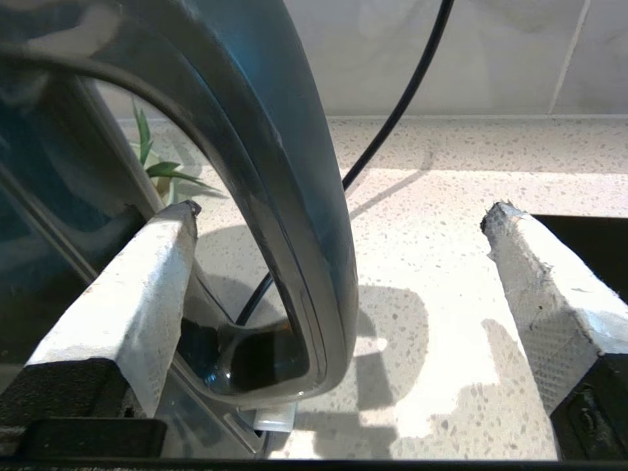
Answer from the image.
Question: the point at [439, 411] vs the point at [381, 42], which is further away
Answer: The point at [381, 42].

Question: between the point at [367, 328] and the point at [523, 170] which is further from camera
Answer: The point at [523, 170].

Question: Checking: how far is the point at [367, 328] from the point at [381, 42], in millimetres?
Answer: About 202 millimetres.

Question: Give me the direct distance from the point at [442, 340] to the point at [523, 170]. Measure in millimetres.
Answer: About 171 millimetres.

